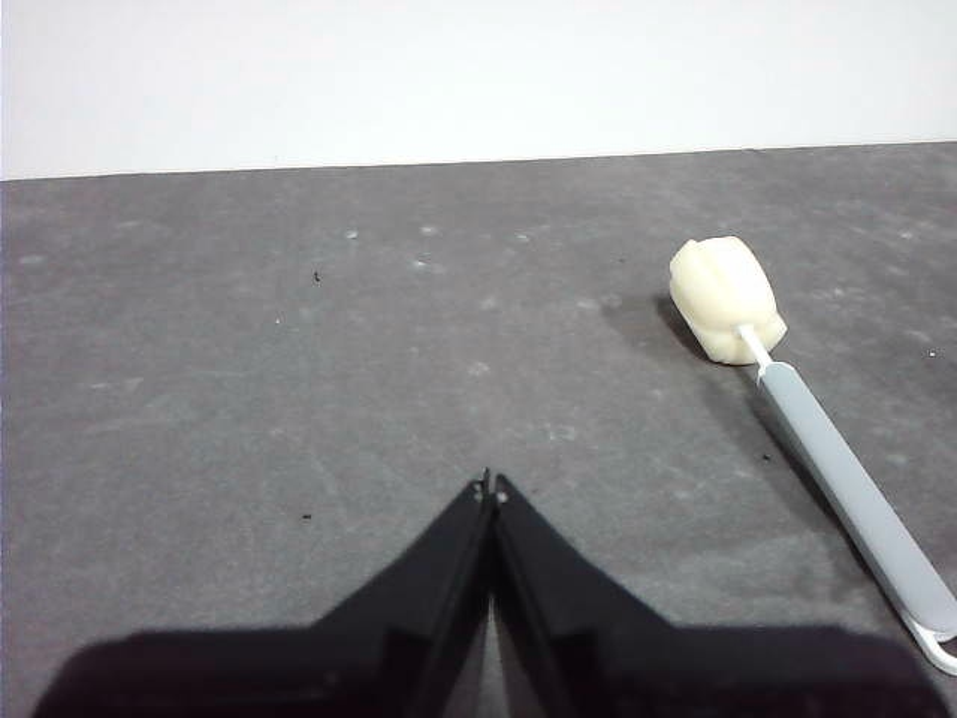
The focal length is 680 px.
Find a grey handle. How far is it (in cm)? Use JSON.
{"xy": [885, 542], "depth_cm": 26.8}
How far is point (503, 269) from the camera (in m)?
0.516
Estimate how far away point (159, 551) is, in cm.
27.5
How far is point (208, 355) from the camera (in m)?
0.402
